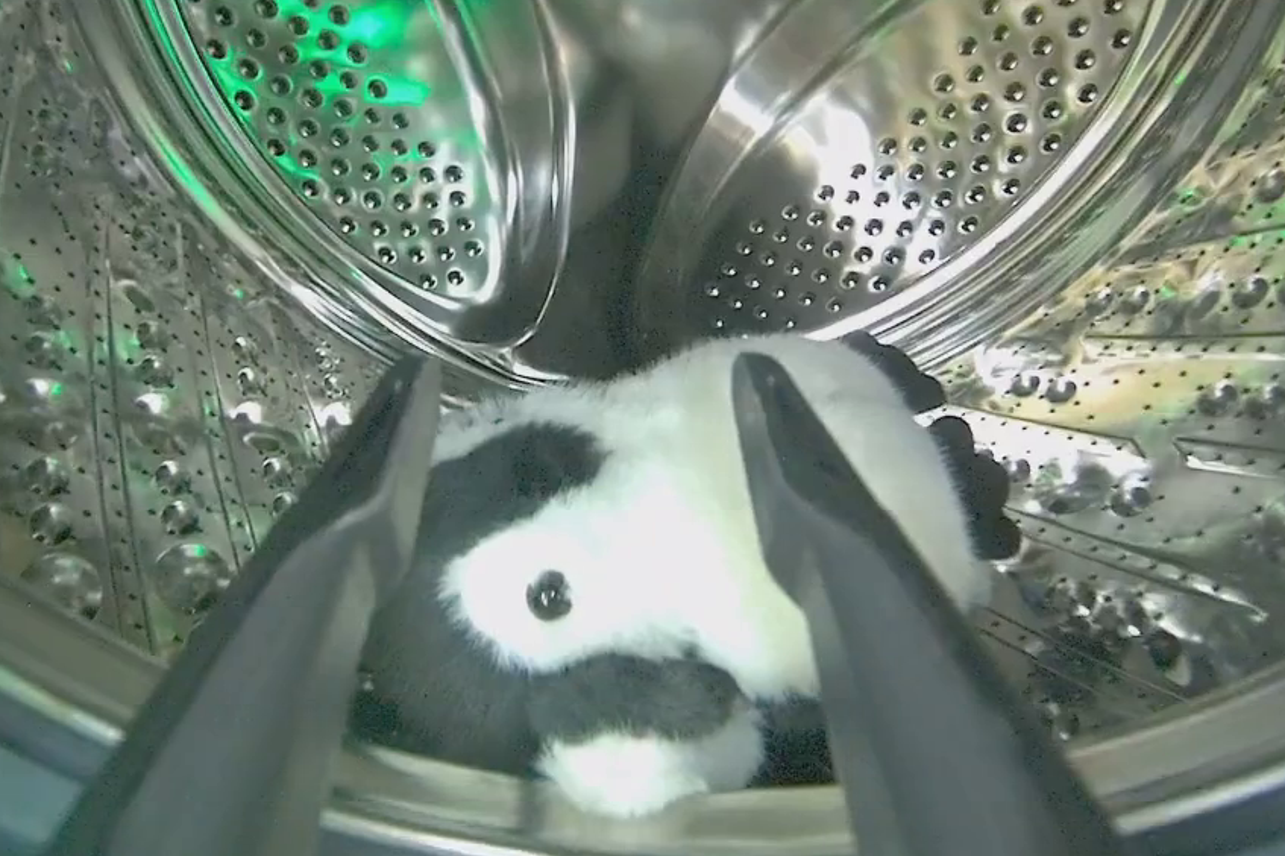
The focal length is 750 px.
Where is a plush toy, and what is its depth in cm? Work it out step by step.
Pixel: (668, 535)
Edge pixels: (638, 371), (719, 792)
Span in pixels = √((719 - 638)² + (792 - 371)²) = 429 px
Actual span ≈ 11.8 cm
Distance = focal length × actual span / span in pixels = 750 × 11.8 / 429 = 20.6 cm
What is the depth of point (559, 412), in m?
0.239
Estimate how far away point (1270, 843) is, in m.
0.121
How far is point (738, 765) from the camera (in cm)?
18.9
